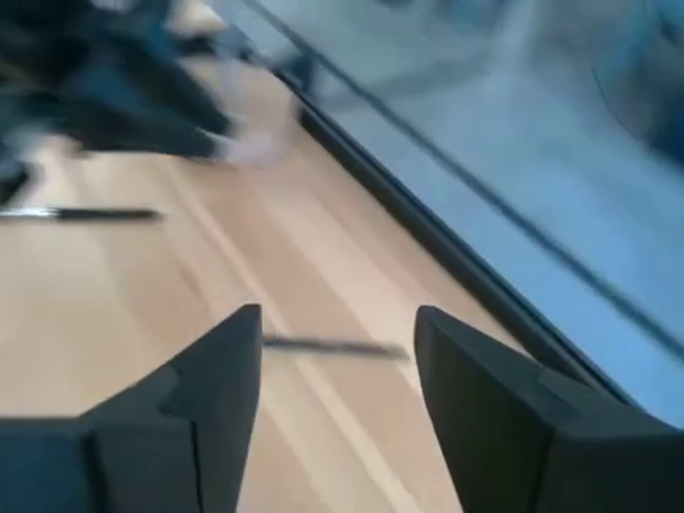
Q: Which of these two is further from the camera: the point at (582, 271), the brush located at (318, 345)?
A: point at (582, 271)
Q: Which of the point at (574, 255) or the point at (174, 116) is the shorter distance from the camera?
A: point at (174, 116)
Q: How far away does the point at (592, 325) sit from the point where this was shot? (Unit: cm)
A: 176
Q: From the camera's point of view, is the point at (587, 130) more than 170 cm away? Answer yes or no.
A: Yes
Q: I want to know how far the point at (97, 272) is from the camera. (Unit: cm)
A: 33
